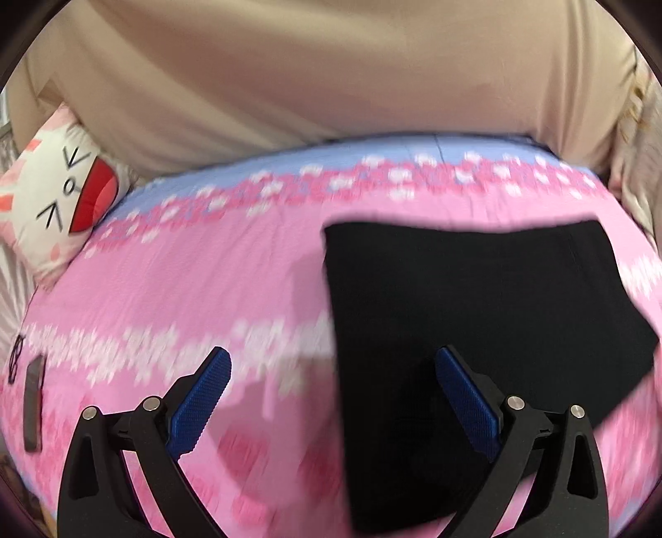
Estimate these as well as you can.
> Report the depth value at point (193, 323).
Approx. 8.2 in
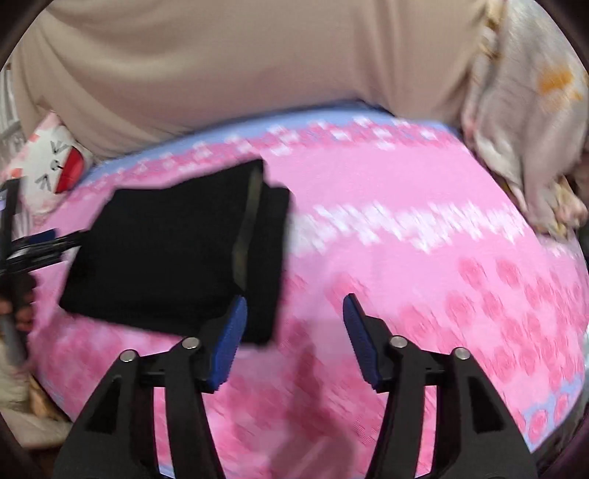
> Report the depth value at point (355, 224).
Approx. 9.2 in
